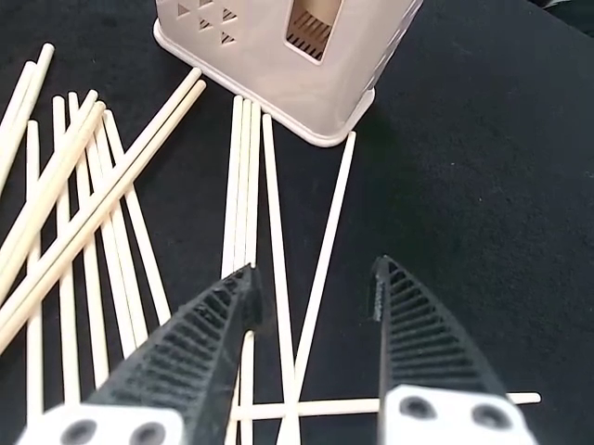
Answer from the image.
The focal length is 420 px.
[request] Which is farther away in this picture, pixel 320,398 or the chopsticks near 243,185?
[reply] the chopsticks near 243,185
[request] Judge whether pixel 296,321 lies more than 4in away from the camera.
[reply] yes
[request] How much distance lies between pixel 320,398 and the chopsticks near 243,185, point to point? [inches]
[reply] ~4.4in
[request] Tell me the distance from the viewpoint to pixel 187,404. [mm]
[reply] ~83mm
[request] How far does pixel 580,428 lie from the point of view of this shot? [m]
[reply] ~0.204m
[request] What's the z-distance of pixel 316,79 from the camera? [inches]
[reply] ~8.6in
